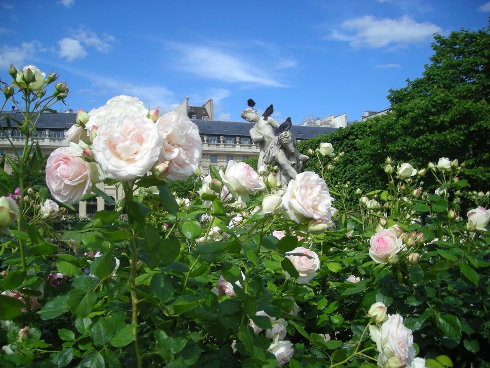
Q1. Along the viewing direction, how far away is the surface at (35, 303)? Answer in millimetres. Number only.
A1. 1185

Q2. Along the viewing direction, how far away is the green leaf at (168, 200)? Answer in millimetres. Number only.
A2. 1006

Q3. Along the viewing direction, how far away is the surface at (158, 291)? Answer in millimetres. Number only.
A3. 1017

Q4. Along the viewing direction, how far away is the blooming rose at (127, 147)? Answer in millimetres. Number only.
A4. 938

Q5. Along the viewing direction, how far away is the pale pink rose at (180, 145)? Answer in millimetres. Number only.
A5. 1005

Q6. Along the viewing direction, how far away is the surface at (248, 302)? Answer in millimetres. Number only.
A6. 1114

